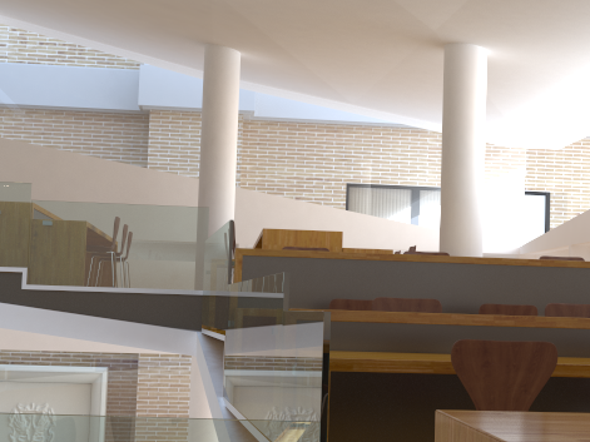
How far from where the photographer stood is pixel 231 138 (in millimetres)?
13021

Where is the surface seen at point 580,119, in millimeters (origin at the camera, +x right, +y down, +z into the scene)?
(3374, -1199, 12976)

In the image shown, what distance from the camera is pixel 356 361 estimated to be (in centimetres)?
413

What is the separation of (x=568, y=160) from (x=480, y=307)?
6761mm

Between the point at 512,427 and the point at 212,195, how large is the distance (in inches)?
448

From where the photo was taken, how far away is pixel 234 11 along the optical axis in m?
11.2

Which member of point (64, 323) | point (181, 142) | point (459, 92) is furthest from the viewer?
point (181, 142)

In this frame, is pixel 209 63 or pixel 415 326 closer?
pixel 415 326

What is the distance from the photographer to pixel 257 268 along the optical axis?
7735mm

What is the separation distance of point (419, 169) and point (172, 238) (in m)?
5.80

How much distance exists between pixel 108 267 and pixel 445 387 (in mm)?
5825

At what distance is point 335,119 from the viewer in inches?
599

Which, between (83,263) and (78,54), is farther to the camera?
(78,54)

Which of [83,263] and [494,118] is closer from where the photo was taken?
[83,263]

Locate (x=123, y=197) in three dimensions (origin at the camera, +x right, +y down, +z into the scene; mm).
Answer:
(-2244, -312, 14701)

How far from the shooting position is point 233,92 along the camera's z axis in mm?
13073

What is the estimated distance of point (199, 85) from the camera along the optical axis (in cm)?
1512

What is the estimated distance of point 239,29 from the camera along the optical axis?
11920 mm

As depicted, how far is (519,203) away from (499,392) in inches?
459

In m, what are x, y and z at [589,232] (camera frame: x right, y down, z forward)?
(3.25, 0.12, 12.13)

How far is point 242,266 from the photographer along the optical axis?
25.4 feet

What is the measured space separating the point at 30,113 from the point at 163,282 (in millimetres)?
5626

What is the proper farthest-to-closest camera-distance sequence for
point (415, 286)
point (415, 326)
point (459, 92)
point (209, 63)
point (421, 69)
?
1. point (209, 63)
2. point (421, 69)
3. point (459, 92)
4. point (415, 286)
5. point (415, 326)
